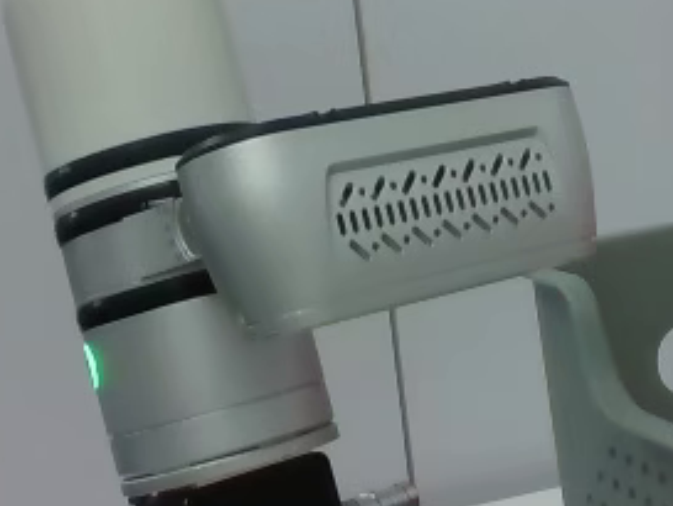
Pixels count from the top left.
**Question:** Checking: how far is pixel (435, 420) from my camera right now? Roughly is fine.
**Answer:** roughly 87 cm

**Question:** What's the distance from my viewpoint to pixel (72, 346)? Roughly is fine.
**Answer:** roughly 80 cm

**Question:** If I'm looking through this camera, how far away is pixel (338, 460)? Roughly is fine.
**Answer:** roughly 86 cm

